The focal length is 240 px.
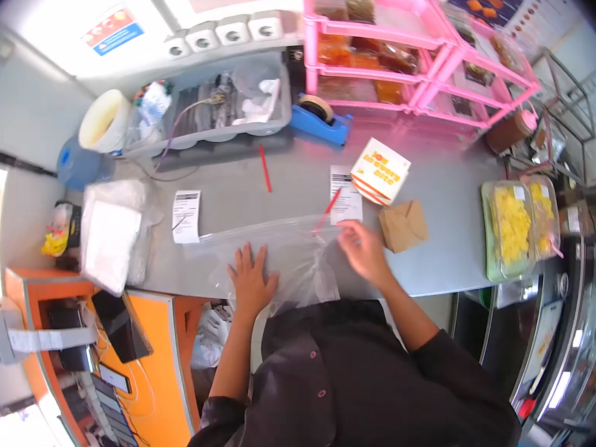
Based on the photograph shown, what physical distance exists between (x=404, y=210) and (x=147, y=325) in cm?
77.1

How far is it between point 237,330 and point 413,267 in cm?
46.4

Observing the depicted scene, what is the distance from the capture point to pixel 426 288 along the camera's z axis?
54.2cm

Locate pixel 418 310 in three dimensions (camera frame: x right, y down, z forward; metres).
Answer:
(0.219, 0.156, 0.366)

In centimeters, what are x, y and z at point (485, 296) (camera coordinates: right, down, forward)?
(111.0, 41.5, 100.4)

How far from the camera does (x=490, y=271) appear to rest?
52.5cm

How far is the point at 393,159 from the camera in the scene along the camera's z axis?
48.8 centimetres

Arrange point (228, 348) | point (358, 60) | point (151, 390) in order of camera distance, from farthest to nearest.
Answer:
1. point (151, 390)
2. point (358, 60)
3. point (228, 348)

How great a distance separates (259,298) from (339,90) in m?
0.61

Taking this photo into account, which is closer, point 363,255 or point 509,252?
point 363,255

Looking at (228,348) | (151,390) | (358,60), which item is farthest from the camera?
(151,390)

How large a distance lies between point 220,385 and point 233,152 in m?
0.62

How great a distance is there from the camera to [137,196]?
590 mm

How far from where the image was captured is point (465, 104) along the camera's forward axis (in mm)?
586

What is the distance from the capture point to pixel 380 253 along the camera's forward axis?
16.56 inches

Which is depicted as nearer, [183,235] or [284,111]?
[284,111]

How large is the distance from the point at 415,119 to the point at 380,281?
57.5cm

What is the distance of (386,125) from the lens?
2.183 feet

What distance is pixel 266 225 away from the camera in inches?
23.64

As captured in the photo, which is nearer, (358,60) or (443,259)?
(358,60)

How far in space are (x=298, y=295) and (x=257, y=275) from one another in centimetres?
11.3

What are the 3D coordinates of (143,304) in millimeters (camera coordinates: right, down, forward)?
(-460, 241, 561)

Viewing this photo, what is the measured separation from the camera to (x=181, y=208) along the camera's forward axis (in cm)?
59.7
